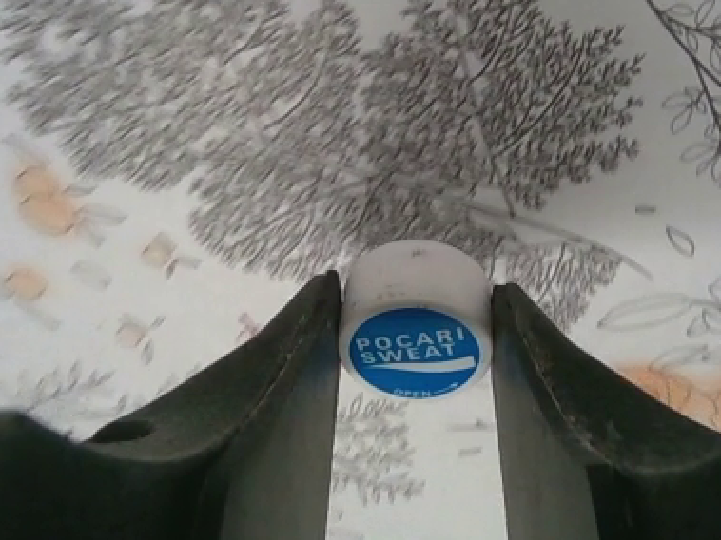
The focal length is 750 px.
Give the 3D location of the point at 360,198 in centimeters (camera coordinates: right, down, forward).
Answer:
(0.0, -1.5, 15.4)

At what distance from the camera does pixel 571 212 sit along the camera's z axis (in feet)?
0.488

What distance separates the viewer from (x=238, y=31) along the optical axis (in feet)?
0.441

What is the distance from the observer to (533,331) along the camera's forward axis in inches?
4.38

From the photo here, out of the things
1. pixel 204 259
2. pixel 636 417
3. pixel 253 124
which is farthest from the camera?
pixel 204 259

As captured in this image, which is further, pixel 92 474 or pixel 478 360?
pixel 478 360

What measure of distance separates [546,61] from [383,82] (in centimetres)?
3.0

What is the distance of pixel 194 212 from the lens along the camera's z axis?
0.534 ft

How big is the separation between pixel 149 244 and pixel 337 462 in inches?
3.25

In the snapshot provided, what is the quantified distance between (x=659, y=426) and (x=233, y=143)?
0.102 metres

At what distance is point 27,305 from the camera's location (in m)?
0.188

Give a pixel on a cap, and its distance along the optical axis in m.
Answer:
(417,326), 0.135 m

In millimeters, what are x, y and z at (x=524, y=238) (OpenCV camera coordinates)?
(34, -7, 155)

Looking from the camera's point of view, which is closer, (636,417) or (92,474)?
(92,474)

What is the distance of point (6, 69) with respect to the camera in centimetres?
14.7

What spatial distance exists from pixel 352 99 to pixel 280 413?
0.071 metres

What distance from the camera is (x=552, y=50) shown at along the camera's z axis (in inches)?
5.02

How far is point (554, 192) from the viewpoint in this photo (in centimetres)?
14.6
